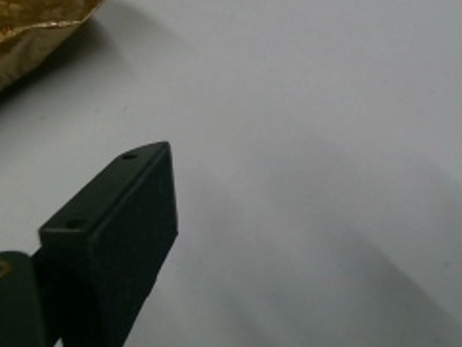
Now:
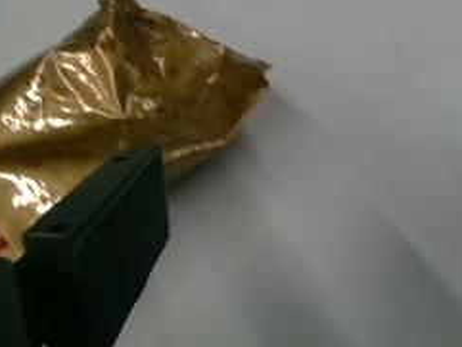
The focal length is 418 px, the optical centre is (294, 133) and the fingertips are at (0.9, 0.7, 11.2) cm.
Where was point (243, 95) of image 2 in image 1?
out of view
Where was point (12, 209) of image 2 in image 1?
out of view
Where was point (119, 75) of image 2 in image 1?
out of view
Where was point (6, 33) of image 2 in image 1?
out of view
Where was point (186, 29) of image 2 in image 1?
out of view
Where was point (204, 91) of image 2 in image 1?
out of view
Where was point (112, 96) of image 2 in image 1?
out of view
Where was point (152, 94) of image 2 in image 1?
[19, 1]
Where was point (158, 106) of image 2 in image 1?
[24, 9]
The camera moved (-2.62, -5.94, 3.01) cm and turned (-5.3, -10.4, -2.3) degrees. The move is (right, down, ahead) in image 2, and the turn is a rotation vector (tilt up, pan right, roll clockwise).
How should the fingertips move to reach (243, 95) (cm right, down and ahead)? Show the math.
In image 1: out of view, so can't triangulate
Depth ≈ 13.5 cm
Right of the camera = (x - centre x) · depth / focal length = (243 - 294) · 13.5 / 418 = -1.6 cm
Down from the camera = (y - centre y) · depth / focal length = (95 - 133) · 13.5 / 418 = -1.2 cm
Offset = (right, down, depth) - fingertips = (-1.6, -1.2, 13.5) - (0.9, 0.7, 11.2) = (-2.5, -1.9, 2.3) cm
Between the fingers? no
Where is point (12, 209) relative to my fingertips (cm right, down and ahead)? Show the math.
In image 1: out of view, so can't triangulate
Depth ≈ 12.5 cm
Right of the camera = (x - centre x) · depth / focal length = (12 - 294) · 12.5 / 418 = -8.4 cm
Down from the camera = (y - centre y) · depth / focal length = (209 - 133) · 12.5 / 418 = 2.3 cm
Offset = (right, down, depth) - fingertips = (-8.4, 2.3, 12.5) - (0.9, 0.7, 11.2) = (-9.3, 1.6, 1.3) cm
Between the fingers? no
